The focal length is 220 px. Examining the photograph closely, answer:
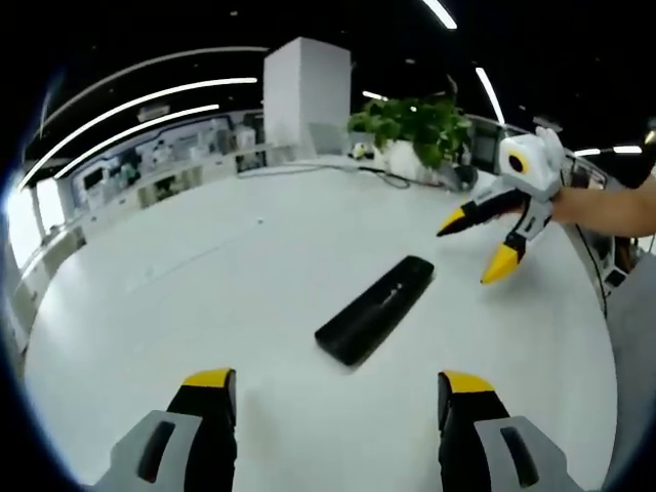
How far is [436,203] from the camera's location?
0.460 metres

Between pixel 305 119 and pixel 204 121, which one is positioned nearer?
pixel 305 119

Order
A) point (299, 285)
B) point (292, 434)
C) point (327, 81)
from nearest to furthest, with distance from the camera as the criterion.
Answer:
1. point (292, 434)
2. point (299, 285)
3. point (327, 81)

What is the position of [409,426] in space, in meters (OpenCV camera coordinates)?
(0.045, 0.106, 0.107)

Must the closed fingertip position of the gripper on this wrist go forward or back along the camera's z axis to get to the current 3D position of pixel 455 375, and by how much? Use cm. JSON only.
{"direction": "back", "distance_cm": 3.8}

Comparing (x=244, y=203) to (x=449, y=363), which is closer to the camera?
(x=449, y=363)

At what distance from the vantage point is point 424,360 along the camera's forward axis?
0.150 metres

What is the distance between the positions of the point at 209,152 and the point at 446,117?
324.6cm

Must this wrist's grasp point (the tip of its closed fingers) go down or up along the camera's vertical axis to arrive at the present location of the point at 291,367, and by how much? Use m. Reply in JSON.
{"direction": "down", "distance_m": 0.027}

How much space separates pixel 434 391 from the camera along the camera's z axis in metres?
0.128

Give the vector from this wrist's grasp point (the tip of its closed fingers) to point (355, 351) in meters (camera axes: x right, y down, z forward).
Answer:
(0.014, 0.012, 0.025)

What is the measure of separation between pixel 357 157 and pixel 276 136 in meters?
2.573

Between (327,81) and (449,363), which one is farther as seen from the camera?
(327,81)

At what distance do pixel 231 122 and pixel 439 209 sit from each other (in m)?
4.554

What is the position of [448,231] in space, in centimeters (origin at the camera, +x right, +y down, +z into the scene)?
(14.4, -4.4, 26.2)

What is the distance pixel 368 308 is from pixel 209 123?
185.09 inches

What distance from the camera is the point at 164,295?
202mm

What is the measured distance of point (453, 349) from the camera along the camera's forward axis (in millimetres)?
156

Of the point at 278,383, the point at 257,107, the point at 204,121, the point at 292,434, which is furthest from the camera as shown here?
the point at 257,107

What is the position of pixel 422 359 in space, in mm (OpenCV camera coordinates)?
(65, 75, 151)

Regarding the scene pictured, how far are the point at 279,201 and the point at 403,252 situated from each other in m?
0.302

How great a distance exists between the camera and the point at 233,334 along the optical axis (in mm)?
168

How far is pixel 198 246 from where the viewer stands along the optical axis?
295 millimetres

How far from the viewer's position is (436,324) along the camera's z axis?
179 millimetres

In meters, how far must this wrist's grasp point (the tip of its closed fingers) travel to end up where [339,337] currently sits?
0.033

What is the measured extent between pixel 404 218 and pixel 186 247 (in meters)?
0.383

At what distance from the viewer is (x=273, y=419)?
112 millimetres
